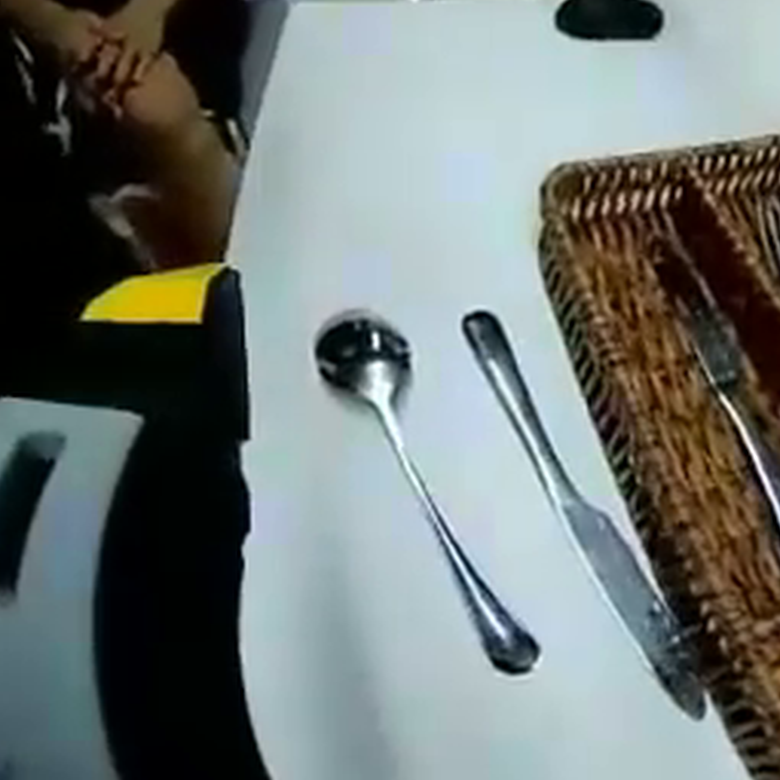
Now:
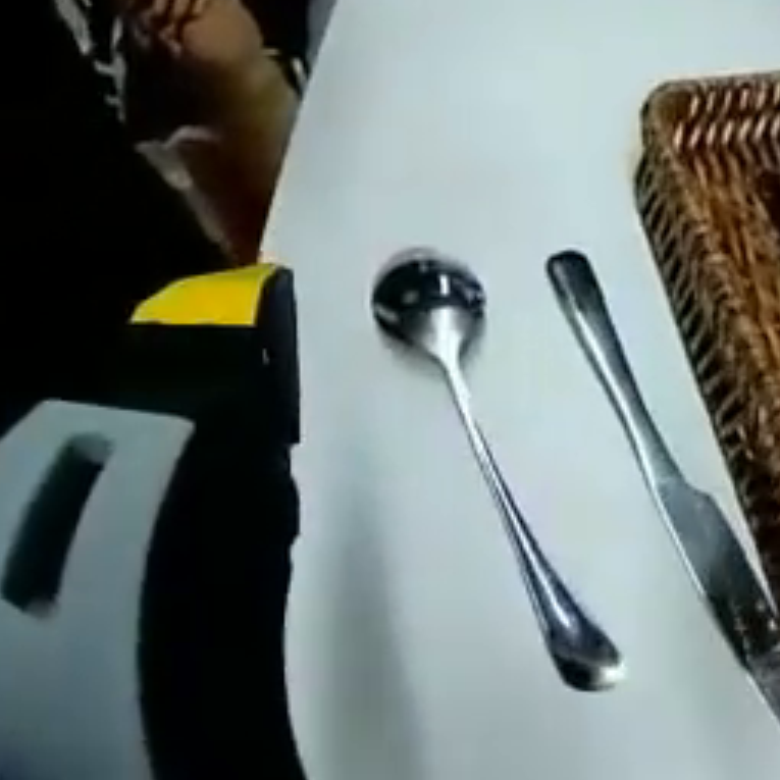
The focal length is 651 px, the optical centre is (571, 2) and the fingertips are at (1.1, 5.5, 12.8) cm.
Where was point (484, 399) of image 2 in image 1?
[415, 439]
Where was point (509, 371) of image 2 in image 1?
[437, 417]
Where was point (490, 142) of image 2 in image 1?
[413, 211]
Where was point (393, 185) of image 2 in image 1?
[331, 249]
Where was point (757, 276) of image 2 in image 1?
[644, 330]
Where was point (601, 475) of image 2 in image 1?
[515, 500]
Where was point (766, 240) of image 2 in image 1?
[653, 298]
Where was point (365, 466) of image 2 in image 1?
[318, 503]
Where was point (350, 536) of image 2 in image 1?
[307, 561]
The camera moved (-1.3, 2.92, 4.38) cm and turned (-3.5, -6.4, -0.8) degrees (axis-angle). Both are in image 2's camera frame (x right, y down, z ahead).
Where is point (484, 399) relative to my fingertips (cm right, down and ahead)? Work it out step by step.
In image 1: (415, 439)
Lens distortion: too large to triangulate
Depth by eye ≈ 22.2 cm
Right of the camera ≈ -3.5 cm
Down from the camera ≈ 15.9 cm
From the fingertips = (right, down, depth) - fingertips = (-3.5, 15.9, 22.2) - (1.1, 5.5, 12.8) = (-4.6, 10.4, 9.4) cm
Is that point where the fingertips would close? no
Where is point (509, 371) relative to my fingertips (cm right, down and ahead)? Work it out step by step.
In image 1: (437, 417)
Lens distortion: too large to triangulate
Depth by eye ≈ 23.5 cm
Right of the camera ≈ -2.6 cm
Down from the camera ≈ 15.2 cm
From the fingertips = (right, down, depth) - fingertips = (-2.6, 15.2, 23.5) - (1.1, 5.5, 12.8) = (-3.7, 9.7, 10.7) cm
Is that point where the fingertips would close? no
